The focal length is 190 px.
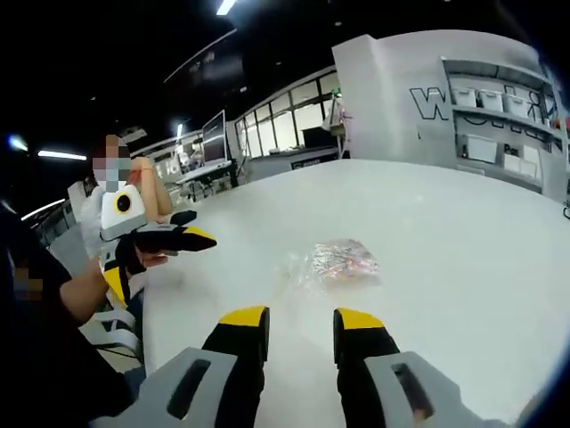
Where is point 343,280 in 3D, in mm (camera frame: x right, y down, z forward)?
(58, 71, 216)

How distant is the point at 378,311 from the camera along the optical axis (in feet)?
0.529

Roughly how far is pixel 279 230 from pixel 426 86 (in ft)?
8.328

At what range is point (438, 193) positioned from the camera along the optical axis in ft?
1.351

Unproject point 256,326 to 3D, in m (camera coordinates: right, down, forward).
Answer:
(-0.019, 0.051, 0.081)

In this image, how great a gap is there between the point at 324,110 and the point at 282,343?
4.170m

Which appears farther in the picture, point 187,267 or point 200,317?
point 187,267

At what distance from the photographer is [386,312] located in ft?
0.516

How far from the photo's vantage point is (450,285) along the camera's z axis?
15.6 centimetres

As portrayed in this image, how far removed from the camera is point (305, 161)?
256.9 centimetres

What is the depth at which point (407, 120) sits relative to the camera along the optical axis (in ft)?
6.011

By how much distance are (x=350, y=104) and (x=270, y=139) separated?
9.977ft

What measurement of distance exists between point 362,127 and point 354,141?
270 mm

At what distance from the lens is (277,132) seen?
15.672 ft

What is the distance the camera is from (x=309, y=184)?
2.280 feet

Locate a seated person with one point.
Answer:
[158,189]

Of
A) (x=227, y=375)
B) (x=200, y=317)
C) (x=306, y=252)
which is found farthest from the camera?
(x=306, y=252)

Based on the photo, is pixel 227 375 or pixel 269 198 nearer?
pixel 227 375
